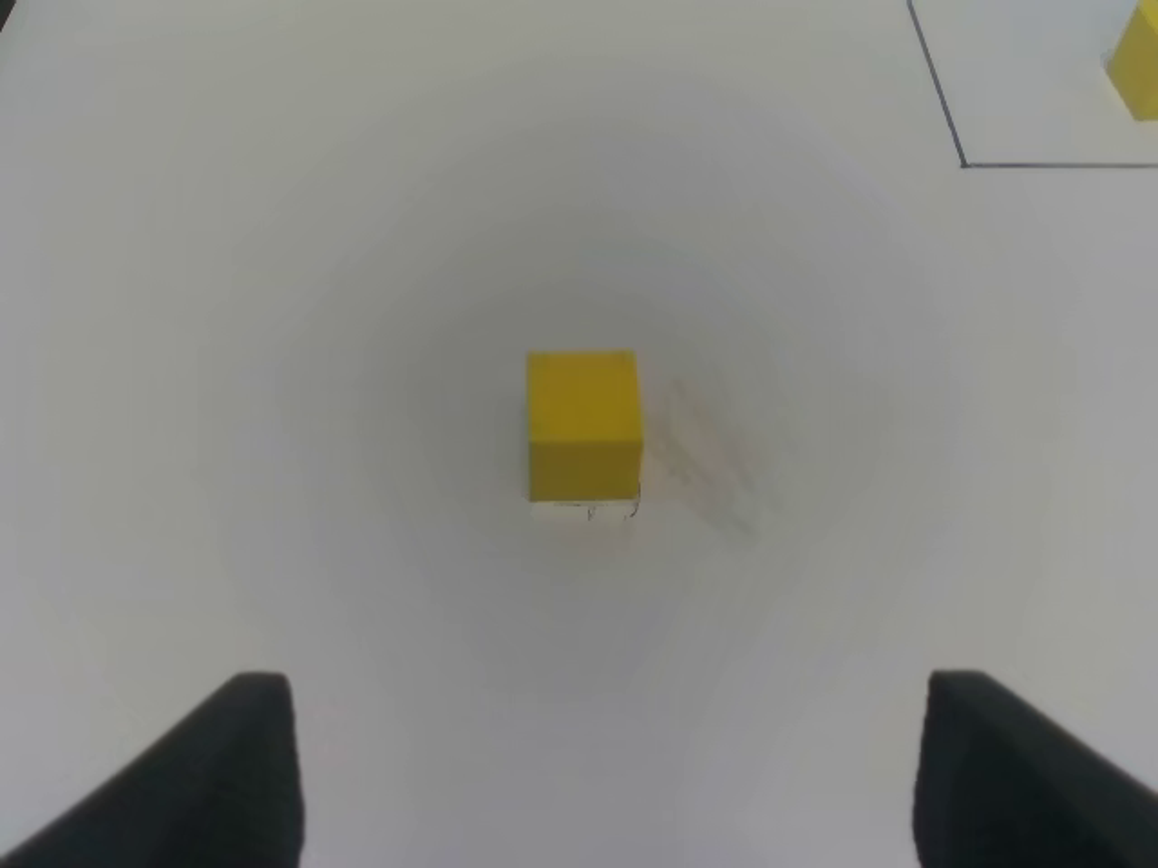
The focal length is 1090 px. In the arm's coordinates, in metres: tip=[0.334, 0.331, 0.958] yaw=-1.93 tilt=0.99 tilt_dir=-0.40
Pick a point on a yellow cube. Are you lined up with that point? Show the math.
Yellow cube: pixel (583, 422)
Where the gripper would land if lowered straight down: below the image
Offset right in the image ~ 0.009 m
Offset up in the image ~ 0.165 m
Image right, in the arm's axes = (cos(yaw), sin(yaw)) = (cos(-1.93), sin(-1.93)) = (-0.352, -0.936)
Image up, in the arm's axes = (-sin(yaw), cos(yaw)) = (0.936, -0.352)
Move = offset right * image right + offset up * image up = 0.009 * (-0.352, -0.936) + 0.165 * (0.936, -0.352) = (0.151, -0.067) m
Target = tip + move = (0.334, 0.331) + (0.151, -0.067) = (0.485, 0.264) m
Length of the move = sqrt(0.151**2 + (-0.067)**2) = 0.165 m
Lined up (within 0.02 m)? 0.165 >= 0.02, so no
